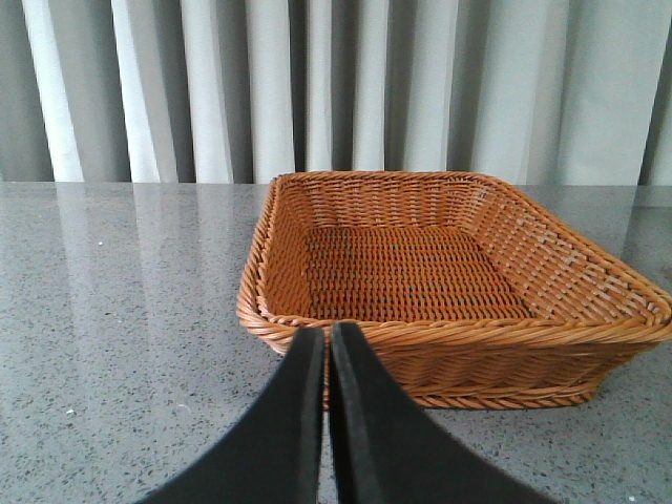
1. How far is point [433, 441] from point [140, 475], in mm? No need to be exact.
240 mm.
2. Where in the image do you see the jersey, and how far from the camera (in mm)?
Not in view.
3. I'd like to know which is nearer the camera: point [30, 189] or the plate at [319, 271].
No plate in this image.
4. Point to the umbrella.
No umbrella in this image.
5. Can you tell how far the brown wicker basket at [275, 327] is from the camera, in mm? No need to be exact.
266 mm.
